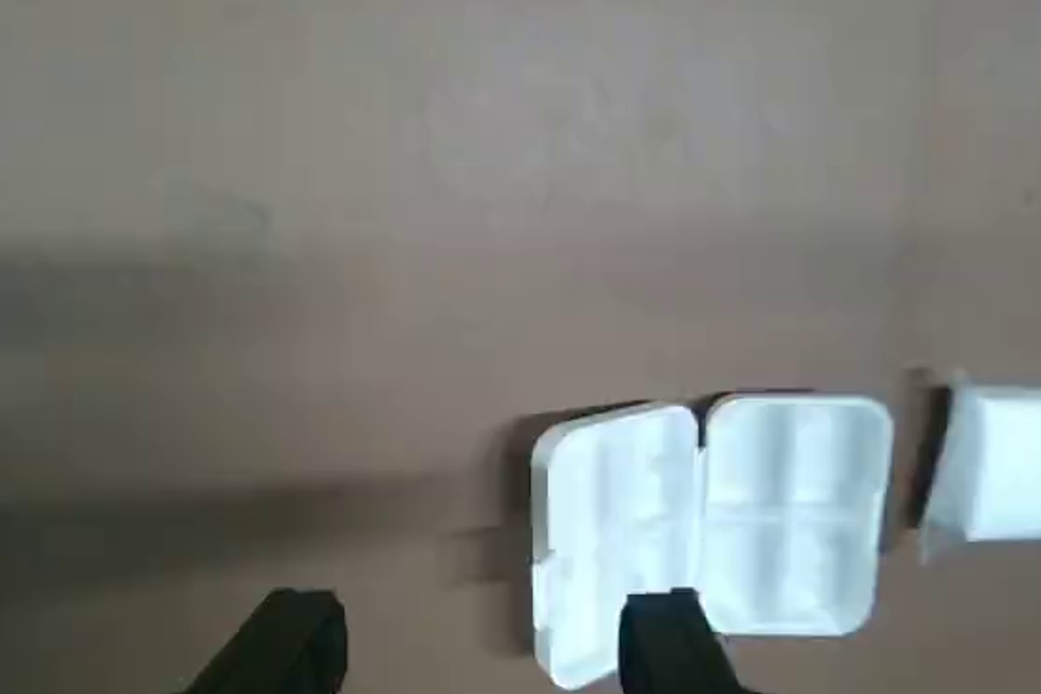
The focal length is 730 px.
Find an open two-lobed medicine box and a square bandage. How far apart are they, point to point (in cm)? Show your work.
Open two-lobed medicine box: at (795, 510), depth ≈ 31.2 cm
Square bandage: at (1040, 459), depth ≈ 33.8 cm
Gap in the image plane ≈ 12.6 cm
Depth gap = 33.8 - 31.2 = 2.6 cm
Distance = √(gap in the image plane² + depth gap²) = √(12.6² + 2.6²) = 12.9 cm
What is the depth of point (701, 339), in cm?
30.3
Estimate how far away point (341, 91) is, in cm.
24.5
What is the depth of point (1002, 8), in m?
0.303
